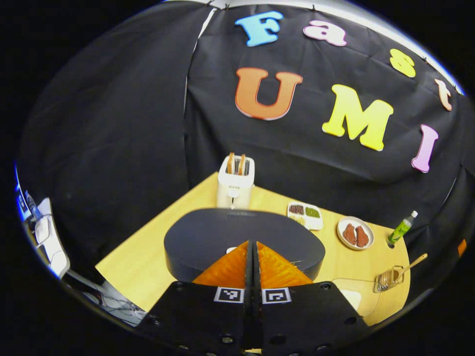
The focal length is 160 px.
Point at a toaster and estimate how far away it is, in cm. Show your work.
Pixel: (234, 184)
Opposite edges: (218, 179), (253, 182)
Apparent size = √((253 − 218)² + (182 − 179)²) = 35 px
Actual size ≈ 11.4 cm
Distance = focal length × actual size / apparent size = 160 × 11.4 / 35 = 52.1 cm
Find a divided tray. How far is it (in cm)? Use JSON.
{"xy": [305, 215], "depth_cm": 62.7}
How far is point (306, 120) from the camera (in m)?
0.675
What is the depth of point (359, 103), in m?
0.550
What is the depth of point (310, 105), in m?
0.631
